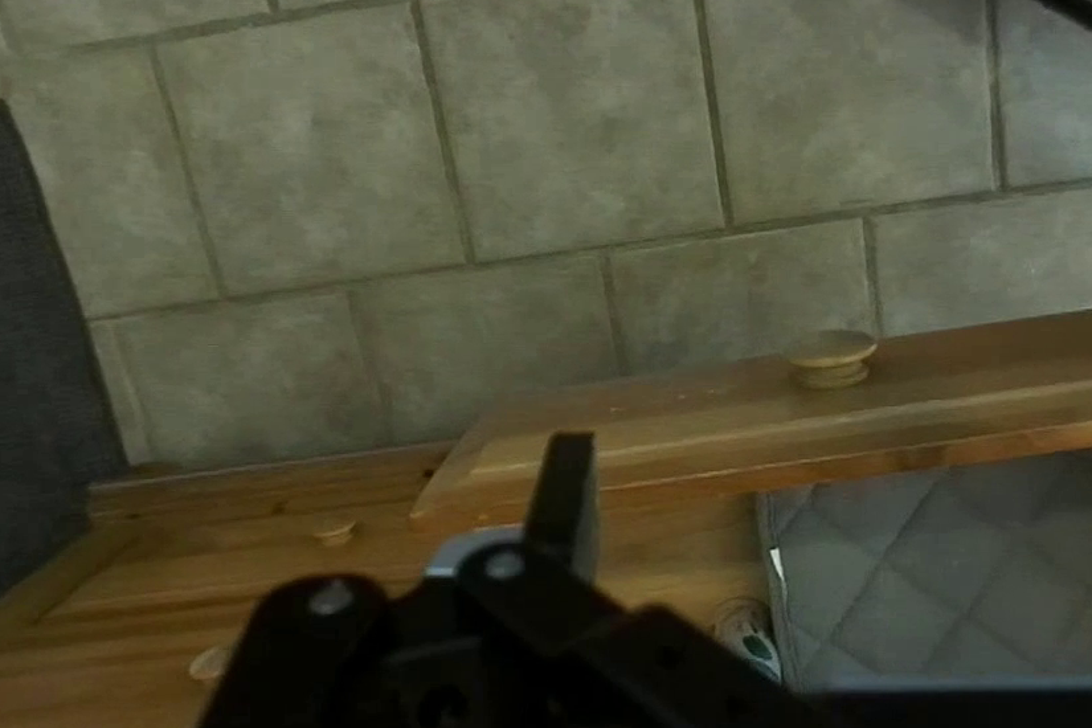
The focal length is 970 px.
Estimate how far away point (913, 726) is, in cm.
9.1
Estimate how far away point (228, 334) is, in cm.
116.7
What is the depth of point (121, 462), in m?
1.22
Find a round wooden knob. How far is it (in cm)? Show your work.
Location: (829, 356)
Edge pixels: (786, 359), (866, 359)
Size in pixels = 866 - 786 = 80 px
Physical size: about 3.6 cm
Distance = focal length * physical size / size in pixels = 970 * 3.6 / 80 = 43.6 cm
